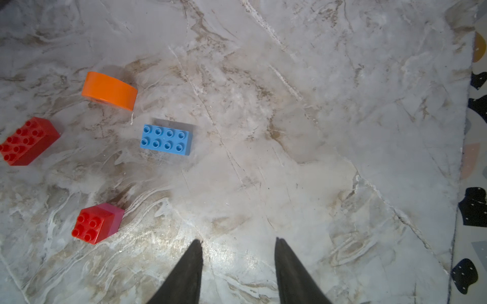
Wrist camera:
The light-blue brick located at (164, 139), length end to end? Roughly is fine. Write numbers in words.
seven centimetres
How far is the light-blue brick located at (164, 139) from me, looking through this camera? Roughly is fine. Write numbers in words.
twenty-four centimetres
